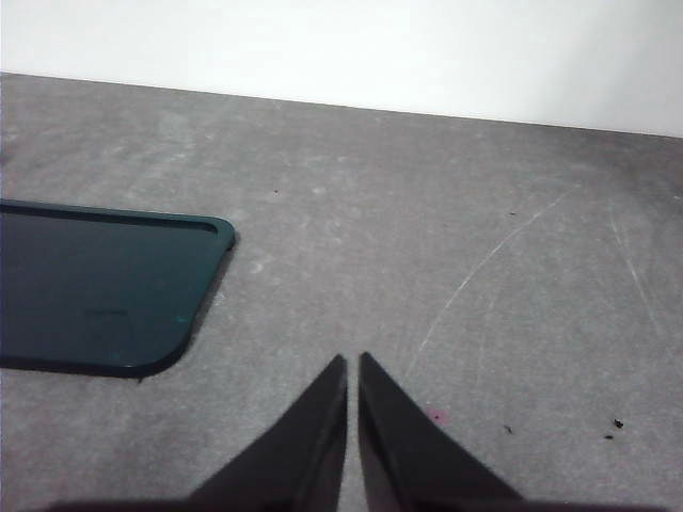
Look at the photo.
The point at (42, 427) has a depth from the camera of 9.0 in.
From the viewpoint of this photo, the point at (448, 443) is 3.1 in away.
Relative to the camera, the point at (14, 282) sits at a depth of 12.2 in.
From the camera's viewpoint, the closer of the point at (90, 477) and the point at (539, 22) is the point at (90, 477).
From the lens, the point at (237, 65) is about 26.2 in away.
